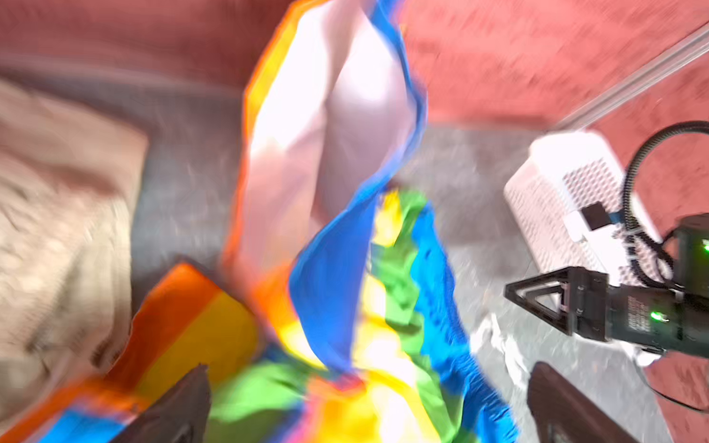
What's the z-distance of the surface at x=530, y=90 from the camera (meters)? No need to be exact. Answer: 0.60 m
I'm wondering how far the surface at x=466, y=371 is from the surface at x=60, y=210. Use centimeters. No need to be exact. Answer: 43 cm
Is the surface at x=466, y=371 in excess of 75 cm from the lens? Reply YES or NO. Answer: NO
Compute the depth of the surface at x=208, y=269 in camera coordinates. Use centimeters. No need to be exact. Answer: 35 cm
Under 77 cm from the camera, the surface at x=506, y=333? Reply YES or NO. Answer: YES
